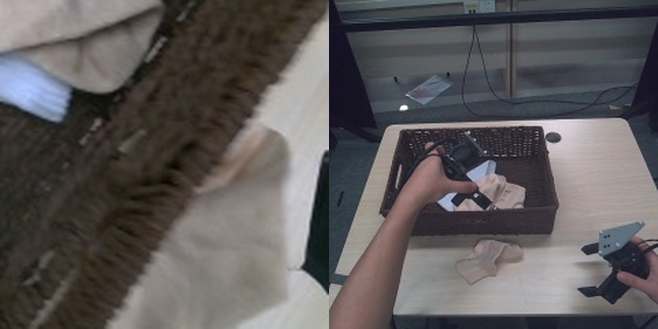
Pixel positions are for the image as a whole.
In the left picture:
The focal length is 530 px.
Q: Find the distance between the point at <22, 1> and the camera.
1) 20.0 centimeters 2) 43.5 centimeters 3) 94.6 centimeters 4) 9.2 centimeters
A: 1
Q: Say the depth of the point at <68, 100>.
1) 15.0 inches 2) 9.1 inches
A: 2
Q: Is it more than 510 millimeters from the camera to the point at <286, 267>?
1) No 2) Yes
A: 1
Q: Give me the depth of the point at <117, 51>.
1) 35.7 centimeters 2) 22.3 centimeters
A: 2
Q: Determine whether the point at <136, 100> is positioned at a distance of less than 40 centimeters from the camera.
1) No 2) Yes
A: 2
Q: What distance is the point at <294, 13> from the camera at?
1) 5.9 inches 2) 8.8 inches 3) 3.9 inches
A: 1
